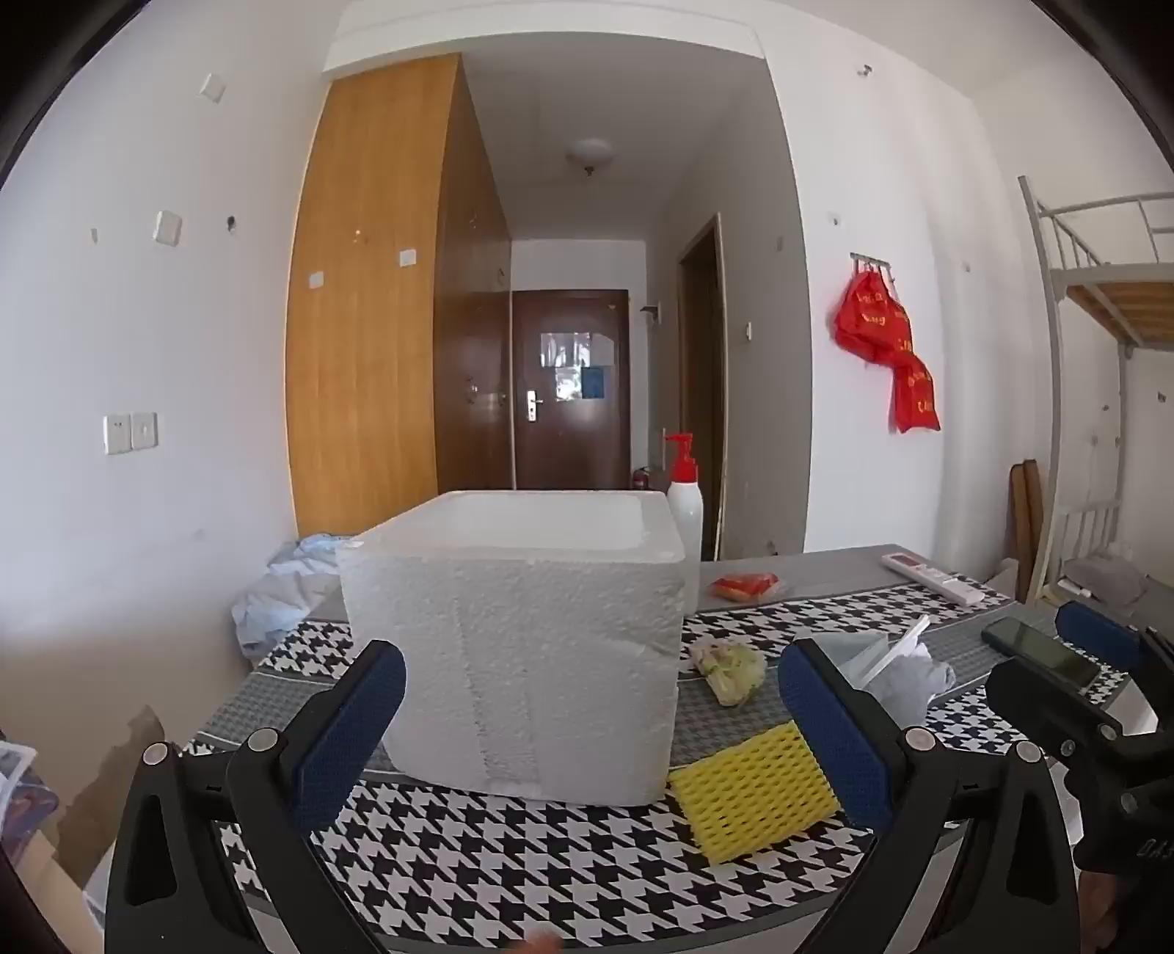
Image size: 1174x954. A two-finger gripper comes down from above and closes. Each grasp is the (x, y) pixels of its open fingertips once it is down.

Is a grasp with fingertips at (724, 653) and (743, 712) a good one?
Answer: Yes

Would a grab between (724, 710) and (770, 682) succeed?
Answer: Yes

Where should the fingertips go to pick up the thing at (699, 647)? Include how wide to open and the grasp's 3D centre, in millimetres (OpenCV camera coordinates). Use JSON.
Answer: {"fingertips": [[717, 707], [768, 680]], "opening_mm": 62, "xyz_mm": [123, 147, 328]}

